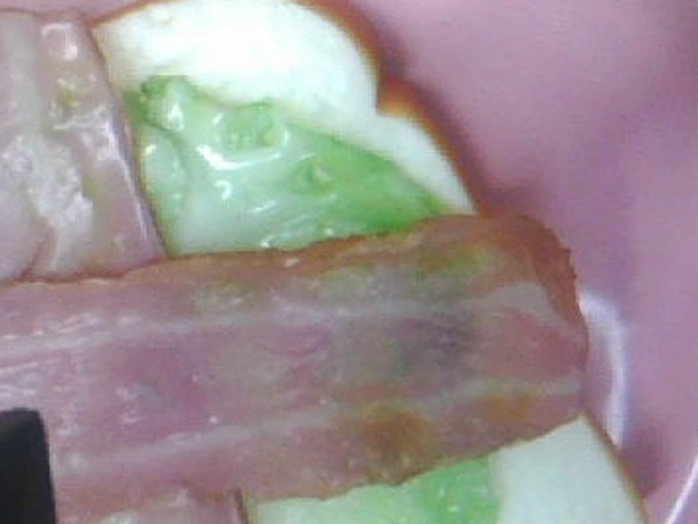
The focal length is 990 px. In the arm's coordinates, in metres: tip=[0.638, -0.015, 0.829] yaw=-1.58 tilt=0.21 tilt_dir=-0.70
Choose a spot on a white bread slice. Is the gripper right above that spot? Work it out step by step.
White bread slice: at (273, 40)
Spot straight below the gripper: (364, 341)
Gap right in the picture ≈ -0.014 m
Gap up in the picture ≈ 0.051 m
Picture right, in the arm's axes = (cos(yaw), sin(yaw)) = (cos(-1.58), sin(-1.58)) = (-0.009, -1.000)
Picture up, in the arm's axes = (-sin(yaw), cos(yaw)) = (1.000, -0.009)
Move = gap right × picture right + gap up × picture up = -0.014 × (-0.009, -1.000) + 0.051 × (1.000, -0.009) = (0.051, 0.014) m
Goal = tip + move = (0.638, -0.015) + (0.051, 0.014) = (0.689, -0.001) m
Length of the move = √(0.051² + 0.014²) = 0.053 m
Lined up (within 0.02 m)? 0.053 ≥ 0.02, so no
